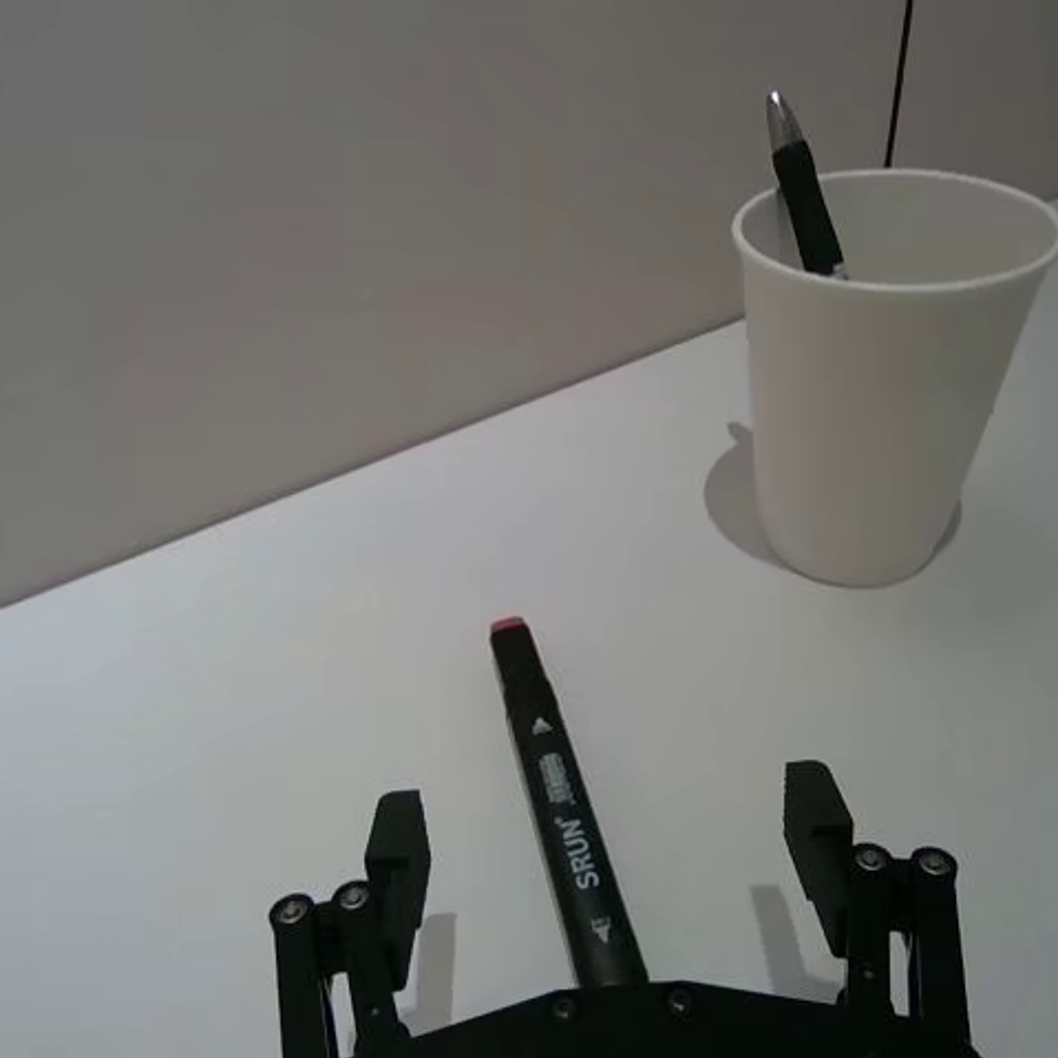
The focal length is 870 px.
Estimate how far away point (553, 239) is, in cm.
36.8
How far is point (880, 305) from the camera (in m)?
0.215
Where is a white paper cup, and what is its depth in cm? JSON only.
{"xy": [880, 365], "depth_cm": 22.8}
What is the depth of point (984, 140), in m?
0.471
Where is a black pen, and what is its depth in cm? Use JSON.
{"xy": [820, 252], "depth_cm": 25.5}
